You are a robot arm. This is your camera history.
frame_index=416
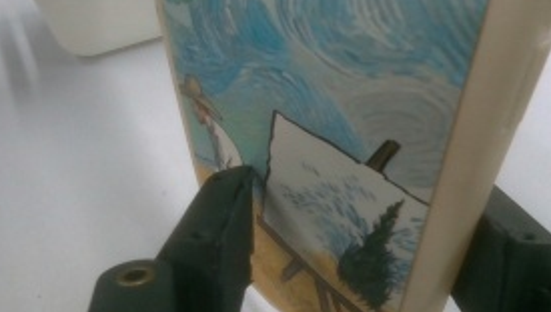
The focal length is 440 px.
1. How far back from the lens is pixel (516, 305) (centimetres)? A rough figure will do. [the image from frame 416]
7
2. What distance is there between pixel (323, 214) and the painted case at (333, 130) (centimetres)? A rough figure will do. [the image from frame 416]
2
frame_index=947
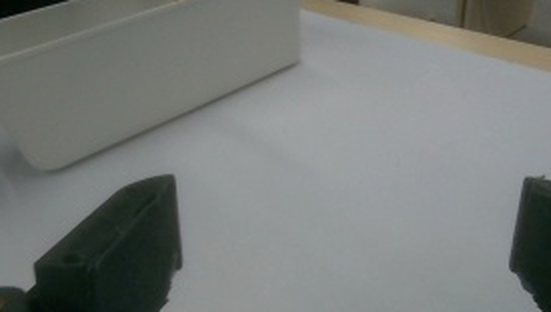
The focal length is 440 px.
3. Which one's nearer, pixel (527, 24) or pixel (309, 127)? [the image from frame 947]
pixel (309, 127)
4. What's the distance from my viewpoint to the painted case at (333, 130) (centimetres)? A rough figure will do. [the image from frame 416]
8
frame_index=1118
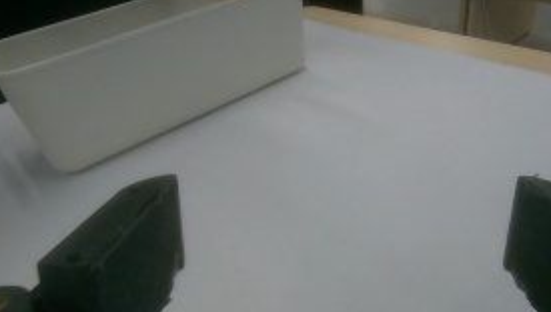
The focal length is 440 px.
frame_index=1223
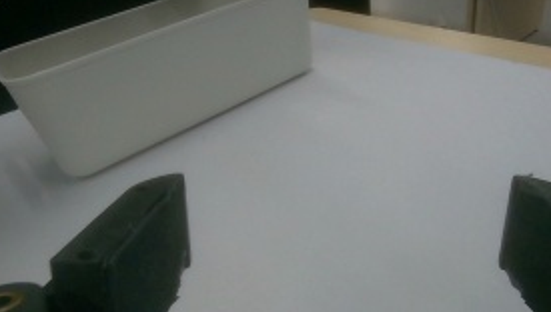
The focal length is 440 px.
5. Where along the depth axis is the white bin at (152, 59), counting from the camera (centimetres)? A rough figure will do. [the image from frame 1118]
36
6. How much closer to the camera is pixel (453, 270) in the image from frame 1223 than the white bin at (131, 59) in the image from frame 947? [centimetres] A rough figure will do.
11
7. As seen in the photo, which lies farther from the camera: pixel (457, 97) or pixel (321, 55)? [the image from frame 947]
pixel (321, 55)
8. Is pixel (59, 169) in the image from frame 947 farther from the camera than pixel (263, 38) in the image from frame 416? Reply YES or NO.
YES.
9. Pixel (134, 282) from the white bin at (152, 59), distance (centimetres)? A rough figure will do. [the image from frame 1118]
31
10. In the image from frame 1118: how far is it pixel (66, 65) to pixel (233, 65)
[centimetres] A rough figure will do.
14
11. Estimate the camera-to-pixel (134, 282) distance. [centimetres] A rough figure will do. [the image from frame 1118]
7
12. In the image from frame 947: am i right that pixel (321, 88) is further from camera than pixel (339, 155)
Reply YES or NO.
YES.
